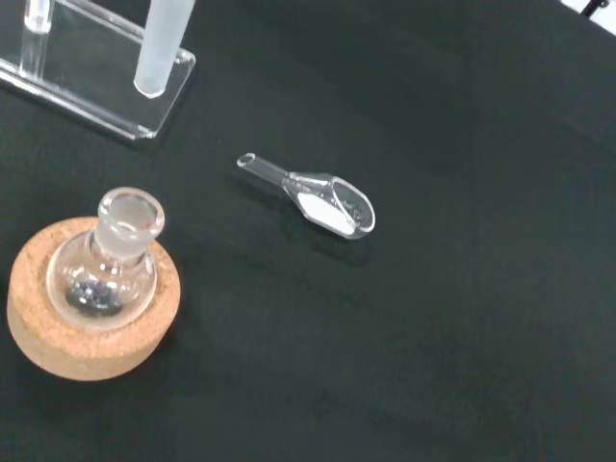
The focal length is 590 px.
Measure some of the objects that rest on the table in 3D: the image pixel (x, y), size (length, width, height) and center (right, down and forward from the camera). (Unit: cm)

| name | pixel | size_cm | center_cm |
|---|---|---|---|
| glass weighing funnel | [328, 201] | [10.4, 2.8, 2.7] | [0.1, -2.8, 41.2] |

